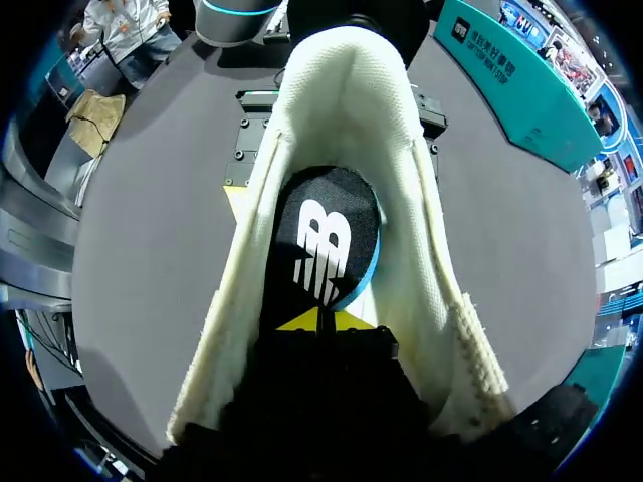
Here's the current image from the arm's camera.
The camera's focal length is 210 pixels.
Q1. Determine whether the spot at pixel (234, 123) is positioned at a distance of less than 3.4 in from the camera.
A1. No

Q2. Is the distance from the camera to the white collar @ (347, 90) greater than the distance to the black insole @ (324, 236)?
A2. No

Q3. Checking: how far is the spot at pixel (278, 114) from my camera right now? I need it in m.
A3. 0.061 m

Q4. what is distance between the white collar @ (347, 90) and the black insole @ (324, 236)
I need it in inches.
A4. 2.7 in

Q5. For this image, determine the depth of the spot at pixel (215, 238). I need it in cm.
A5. 14.9 cm

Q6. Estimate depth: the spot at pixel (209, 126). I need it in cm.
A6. 18.1 cm

